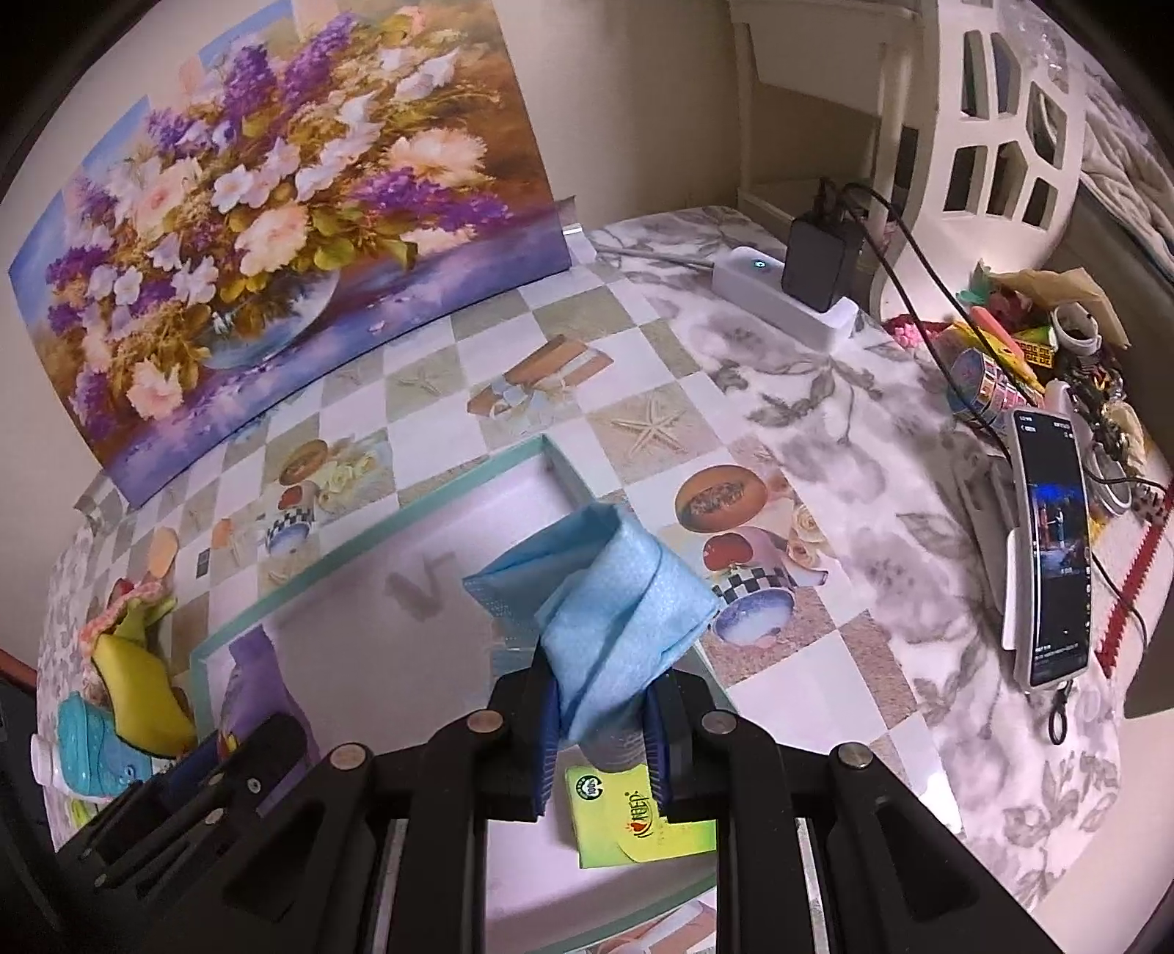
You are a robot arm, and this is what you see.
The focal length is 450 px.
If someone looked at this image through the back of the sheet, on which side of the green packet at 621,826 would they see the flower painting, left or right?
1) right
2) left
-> 1
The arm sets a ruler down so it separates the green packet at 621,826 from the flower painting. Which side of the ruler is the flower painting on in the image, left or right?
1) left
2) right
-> 1
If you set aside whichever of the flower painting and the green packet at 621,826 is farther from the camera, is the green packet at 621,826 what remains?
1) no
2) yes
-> 2
